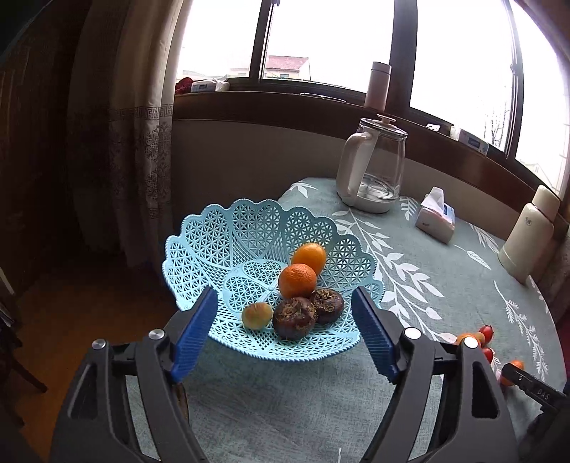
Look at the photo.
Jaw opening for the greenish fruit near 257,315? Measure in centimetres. Roughly 2.8 cm.
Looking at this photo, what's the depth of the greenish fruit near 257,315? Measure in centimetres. Roughly 18.1 cm.
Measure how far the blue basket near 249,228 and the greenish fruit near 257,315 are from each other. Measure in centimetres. Roughly 13.6 cm.
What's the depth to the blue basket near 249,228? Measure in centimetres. Roughly 29.0 cm.
